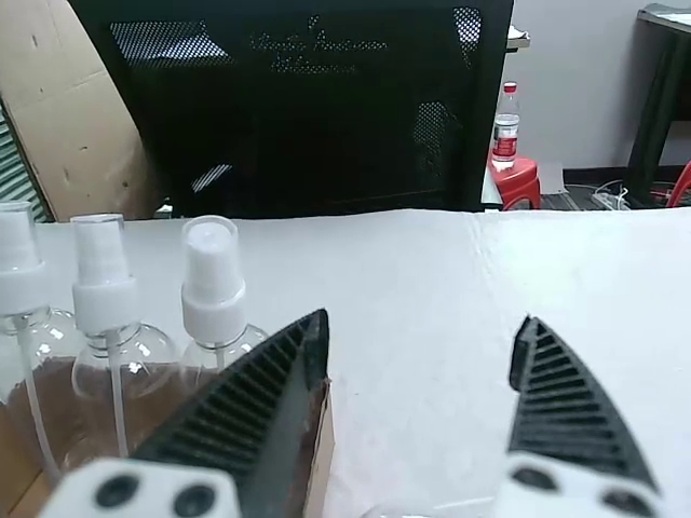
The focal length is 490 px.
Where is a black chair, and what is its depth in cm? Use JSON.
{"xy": [303, 97], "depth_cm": 54.0}
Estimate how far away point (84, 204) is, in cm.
123.1
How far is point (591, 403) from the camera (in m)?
0.092
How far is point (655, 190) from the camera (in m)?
1.923
